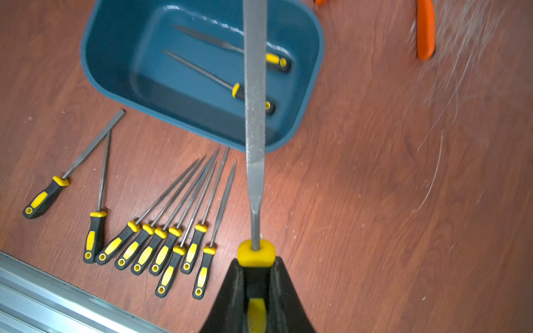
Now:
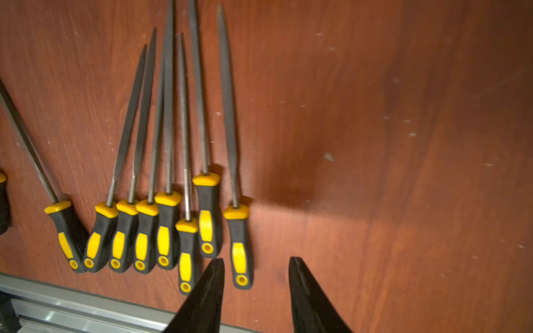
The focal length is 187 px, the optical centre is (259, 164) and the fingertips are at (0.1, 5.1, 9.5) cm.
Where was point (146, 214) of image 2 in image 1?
[158, 236]
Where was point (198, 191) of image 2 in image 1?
[195, 232]
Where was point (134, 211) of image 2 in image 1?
[152, 232]
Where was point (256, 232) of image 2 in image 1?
[215, 265]
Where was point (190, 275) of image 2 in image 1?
[168, 281]
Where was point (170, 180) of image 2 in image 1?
[181, 221]
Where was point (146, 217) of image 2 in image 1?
[157, 238]
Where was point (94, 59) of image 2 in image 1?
[171, 153]
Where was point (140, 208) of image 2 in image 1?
[157, 231]
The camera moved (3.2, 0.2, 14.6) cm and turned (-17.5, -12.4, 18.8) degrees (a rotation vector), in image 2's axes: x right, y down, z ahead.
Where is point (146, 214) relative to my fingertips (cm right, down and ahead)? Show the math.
In image 1: (158, 236)
Lens distortion: small
Without the rotation = (158, 236) rotated by (17.5, 12.4, -18.8) degrees = (226, 191)
Shift in x = 226 - 146 = 80 px
Pixels from centre = 226 - 259 = -33 px
Depth = (focal length * move right - pixels from centre * move ahead) / shift = (187 * 3.2 - (-33) * 14.6) / 80 = (598.4 - (-481.8)) / 80 = 1080.2 / 80 = 13.5 cm
Right of the camera ≈ -8.2 cm
Down from the camera ≈ 3.4 cm
From the fingertips = (right, down, depth) - fingertips = (-8.2, 3.4, 13.5) - (0.1, 5.1, 9.5) = (-8.3, -1.7, 4.0) cm
Between the fingers? no
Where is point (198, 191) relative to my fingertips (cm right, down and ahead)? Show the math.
In image 1: (195, 232)
Lens distortion: small
Without the rotation = (195, 232) rotated by (17.5, 12.4, -18.8) degrees = (254, 180)
Shift in x = 254 - 198 = 56 px
Pixels from centre = 254 - 259 = -5 px
Depth = (focal length * move right - pixels from centre * move ahead) / shift = (187 * 3.2 - (-5) * 14.6) / 56 = (598.4 - (-73)) / 56 = 671.4 / 56 = 12.0 cm
Right of the camera = (x - centre x) * depth / focal length = (198 - 259) * 12.0 / 187 = -3.9 cm
Down from the camera = (y - centre y) * depth / focal length = (191 - 164) * 12.0 / 187 = 1.7 cm
From the fingertips = (right, down, depth) - fingertips = (-3.9, 1.7, 12.0) - (0.1, 5.1, 9.5) = (-4.0, -3.4, 2.5) cm
Between the fingers? no
